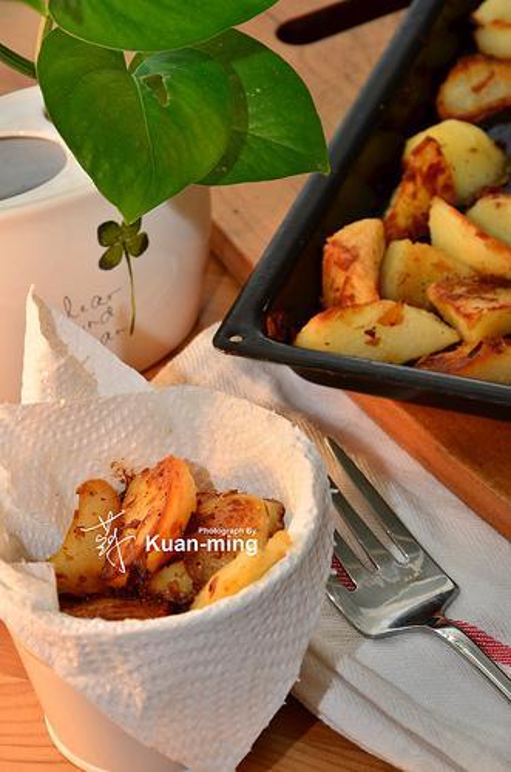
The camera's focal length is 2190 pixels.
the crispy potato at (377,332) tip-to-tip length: 2.3 in
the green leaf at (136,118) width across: 2.6 in
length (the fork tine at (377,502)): 2.0 in
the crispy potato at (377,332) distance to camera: 31.3 in
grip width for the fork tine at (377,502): 0.2 in
